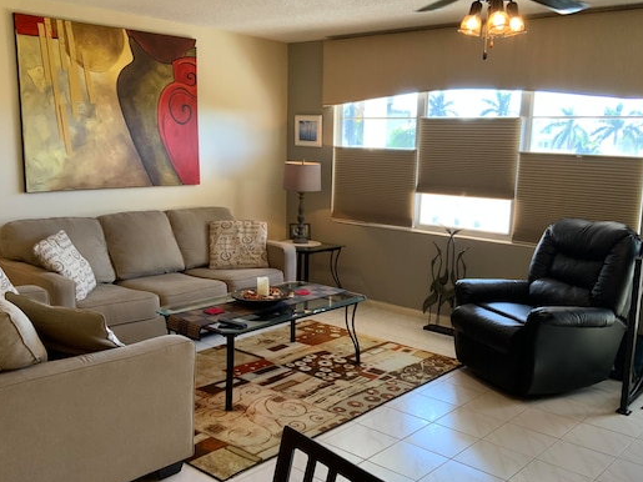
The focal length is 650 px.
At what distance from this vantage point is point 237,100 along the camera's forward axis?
6.05m

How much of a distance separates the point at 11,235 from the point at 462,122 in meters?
3.47

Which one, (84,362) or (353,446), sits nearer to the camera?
(84,362)

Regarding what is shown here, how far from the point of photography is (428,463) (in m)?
3.10

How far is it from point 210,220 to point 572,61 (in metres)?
3.09

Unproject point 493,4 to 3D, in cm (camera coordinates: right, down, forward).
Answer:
(74, -102, 283)

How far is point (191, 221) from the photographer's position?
5.48 metres

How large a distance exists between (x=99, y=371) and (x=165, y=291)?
2107 millimetres

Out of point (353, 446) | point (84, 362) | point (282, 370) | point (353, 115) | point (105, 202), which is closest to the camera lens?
point (84, 362)

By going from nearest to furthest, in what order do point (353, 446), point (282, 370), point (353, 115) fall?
1. point (353, 446)
2. point (282, 370)
3. point (353, 115)

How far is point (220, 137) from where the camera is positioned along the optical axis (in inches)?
234

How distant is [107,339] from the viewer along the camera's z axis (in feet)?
8.86

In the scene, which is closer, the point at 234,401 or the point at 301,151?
the point at 234,401

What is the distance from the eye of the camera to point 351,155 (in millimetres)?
6091

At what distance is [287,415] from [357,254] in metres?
2.72

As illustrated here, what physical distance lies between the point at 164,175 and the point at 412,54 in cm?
230

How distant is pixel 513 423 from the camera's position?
11.7 ft

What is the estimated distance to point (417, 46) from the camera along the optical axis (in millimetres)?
5410

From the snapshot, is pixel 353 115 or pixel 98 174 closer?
pixel 98 174

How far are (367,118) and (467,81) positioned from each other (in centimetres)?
115

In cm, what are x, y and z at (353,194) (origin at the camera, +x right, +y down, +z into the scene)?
(30, -44, 610)

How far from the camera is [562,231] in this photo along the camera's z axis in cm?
440

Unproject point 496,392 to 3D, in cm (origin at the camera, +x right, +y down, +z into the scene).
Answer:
(109, 95, 402)
